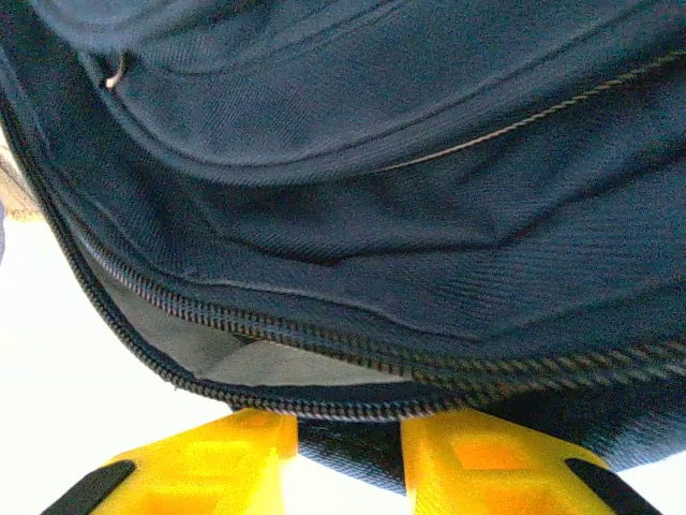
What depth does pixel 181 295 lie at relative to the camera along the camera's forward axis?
0.301 ft

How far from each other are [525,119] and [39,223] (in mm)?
227

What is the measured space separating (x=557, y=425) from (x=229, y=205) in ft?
0.274

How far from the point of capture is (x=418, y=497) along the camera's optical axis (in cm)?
7.3

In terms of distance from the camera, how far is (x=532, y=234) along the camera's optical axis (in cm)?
7.4

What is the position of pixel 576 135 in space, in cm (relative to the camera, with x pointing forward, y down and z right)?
(7.5, -2.2, 4.2)

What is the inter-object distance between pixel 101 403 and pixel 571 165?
22.7 centimetres

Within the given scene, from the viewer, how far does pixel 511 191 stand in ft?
0.254

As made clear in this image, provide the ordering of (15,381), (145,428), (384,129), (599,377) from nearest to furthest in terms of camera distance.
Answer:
(599,377), (384,129), (145,428), (15,381)

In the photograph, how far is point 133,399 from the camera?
19.6 centimetres

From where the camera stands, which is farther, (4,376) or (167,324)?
(4,376)

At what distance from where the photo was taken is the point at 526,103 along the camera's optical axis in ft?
0.247

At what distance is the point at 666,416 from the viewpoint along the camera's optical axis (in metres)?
0.070

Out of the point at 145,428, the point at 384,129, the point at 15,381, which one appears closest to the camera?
the point at 384,129

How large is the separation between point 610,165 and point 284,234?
6.4 centimetres

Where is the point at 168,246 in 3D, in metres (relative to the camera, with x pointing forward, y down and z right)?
(0.101, -0.003, -0.043)

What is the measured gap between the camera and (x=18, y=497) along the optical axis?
0.805 feet

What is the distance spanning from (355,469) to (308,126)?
0.251ft

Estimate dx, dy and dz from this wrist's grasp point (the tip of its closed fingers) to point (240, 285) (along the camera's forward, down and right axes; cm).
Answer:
(-0.4, -2.9, -2.3)

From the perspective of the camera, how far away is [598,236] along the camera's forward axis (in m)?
0.069

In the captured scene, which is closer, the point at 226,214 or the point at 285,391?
the point at 285,391

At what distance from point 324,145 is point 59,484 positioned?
0.255m

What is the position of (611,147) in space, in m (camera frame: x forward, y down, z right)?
(0.073, -0.019, 0.047)

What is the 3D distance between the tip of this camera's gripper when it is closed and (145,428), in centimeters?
14.6

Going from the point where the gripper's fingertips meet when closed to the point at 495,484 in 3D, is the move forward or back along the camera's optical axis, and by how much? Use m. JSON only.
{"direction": "back", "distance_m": 0.035}

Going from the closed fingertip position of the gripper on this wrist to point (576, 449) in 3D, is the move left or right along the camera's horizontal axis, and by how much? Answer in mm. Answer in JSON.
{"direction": "right", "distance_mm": 36}

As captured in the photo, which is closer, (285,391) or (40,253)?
(285,391)
